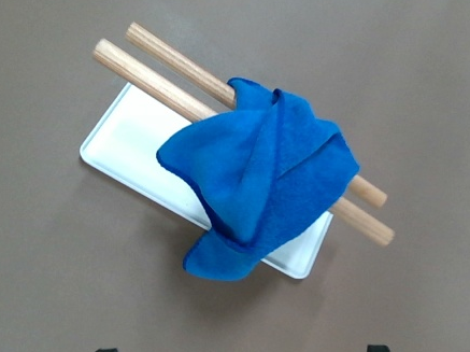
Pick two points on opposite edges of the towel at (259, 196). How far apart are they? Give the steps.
Actual size: about 9.9 cm
Opposite edges: (191, 125), (297, 235)
Size in pixels = sqrt((297 - 191)^2 + (235 - 125)^2) = 153 px
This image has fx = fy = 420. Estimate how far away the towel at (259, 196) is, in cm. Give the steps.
Distance from the camera = focal length * actual size / size in pixels = 420 * 9.9 / 153 = 27.2 cm
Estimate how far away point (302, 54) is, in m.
0.482
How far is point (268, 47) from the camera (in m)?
0.467
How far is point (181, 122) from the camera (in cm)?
40.9
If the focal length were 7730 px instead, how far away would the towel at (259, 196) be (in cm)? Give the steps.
Distance from the camera = focal length * actual size / size in pixels = 7730 * 9.9 / 153 = 500.2 cm
